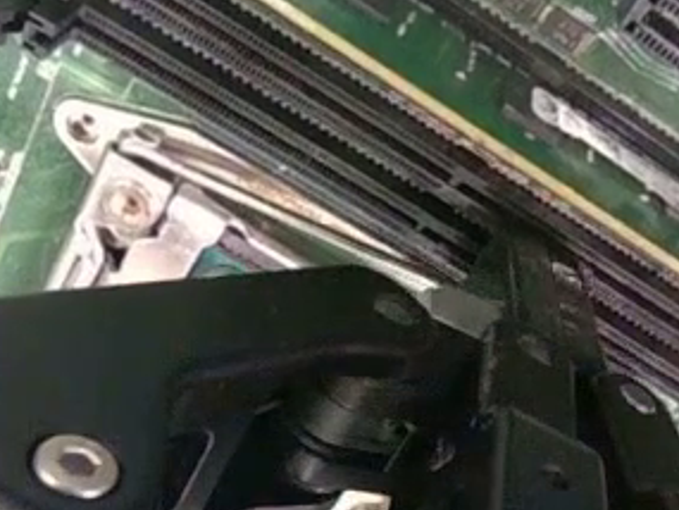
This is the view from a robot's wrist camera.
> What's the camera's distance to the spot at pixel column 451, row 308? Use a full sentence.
Seen from the camera, the spot at pixel column 451, row 308 lies at a depth of 130 mm.
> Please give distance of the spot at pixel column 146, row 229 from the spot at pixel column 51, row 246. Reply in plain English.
Straight-line distance, the spot at pixel column 146, row 229 to the spot at pixel column 51, row 246: 23 mm.
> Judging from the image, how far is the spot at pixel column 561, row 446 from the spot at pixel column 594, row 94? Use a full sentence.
The spot at pixel column 561, row 446 and the spot at pixel column 594, row 94 are 63 mm apart.
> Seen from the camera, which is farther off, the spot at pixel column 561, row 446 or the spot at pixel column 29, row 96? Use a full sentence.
Depth comparison of the spot at pixel column 561, row 446 and the spot at pixel column 29, row 96: the farther is the spot at pixel column 29, row 96.
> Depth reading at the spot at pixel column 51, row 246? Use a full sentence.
Measured from the camera, the spot at pixel column 51, row 246 is 177 mm away.
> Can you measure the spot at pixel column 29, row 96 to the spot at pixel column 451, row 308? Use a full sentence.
The real-world distance between the spot at pixel column 29, row 96 and the spot at pixel column 451, row 308 is approximately 79 mm.
